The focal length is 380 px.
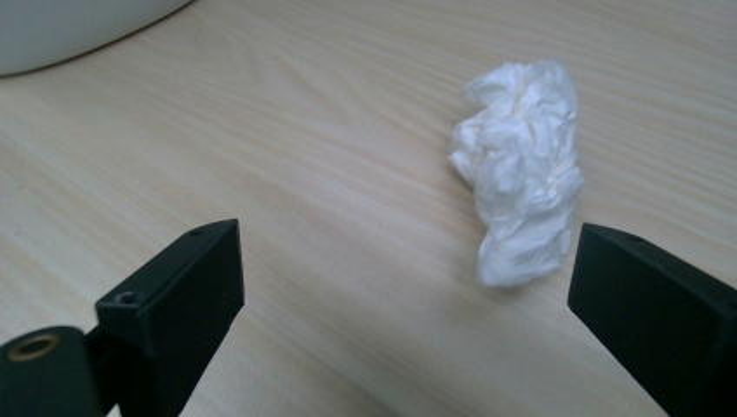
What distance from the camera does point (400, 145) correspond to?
18.6 cm

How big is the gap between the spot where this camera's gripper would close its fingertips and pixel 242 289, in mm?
46

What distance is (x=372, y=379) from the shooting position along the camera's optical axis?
0.132 meters

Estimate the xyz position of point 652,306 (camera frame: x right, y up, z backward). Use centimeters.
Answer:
(5.4, -1.9, -7.1)

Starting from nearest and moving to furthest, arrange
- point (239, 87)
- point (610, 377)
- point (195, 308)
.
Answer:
point (195, 308), point (610, 377), point (239, 87)

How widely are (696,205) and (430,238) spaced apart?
0.127 metres

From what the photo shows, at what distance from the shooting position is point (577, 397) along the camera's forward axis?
0.131 metres

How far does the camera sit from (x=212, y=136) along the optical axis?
184 millimetres

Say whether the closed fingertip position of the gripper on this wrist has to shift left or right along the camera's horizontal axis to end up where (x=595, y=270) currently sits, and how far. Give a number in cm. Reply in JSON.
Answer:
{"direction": "right", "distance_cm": 4.3}

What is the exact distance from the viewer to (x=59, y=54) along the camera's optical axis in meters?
0.198

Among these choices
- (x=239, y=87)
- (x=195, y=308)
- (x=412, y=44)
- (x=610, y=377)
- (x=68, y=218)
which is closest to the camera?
(x=195, y=308)

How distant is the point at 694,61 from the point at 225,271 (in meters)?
0.289

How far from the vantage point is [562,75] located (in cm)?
15.1

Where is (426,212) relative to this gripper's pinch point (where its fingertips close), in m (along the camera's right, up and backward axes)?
(0.017, 0.004, -0.055)

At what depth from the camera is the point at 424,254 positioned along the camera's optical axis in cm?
15.7

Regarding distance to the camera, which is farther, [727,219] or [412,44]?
[412,44]

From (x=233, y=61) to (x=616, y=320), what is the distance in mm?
213

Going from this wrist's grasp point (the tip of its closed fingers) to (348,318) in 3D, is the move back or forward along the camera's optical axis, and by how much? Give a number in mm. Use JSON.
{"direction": "forward", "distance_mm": 30}

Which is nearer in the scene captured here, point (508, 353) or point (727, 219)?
point (508, 353)

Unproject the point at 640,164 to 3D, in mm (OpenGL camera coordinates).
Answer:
(135, 22, -185)

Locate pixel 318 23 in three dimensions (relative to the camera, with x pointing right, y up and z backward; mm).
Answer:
(-30, 114, -232)

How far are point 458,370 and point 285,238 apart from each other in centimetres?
8.4

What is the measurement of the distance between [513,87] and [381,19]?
12.0cm

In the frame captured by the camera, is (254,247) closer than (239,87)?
Yes

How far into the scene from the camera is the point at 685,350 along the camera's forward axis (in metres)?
0.065

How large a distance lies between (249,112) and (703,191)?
0.224 m

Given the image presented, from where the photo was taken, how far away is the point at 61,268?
0.484 feet
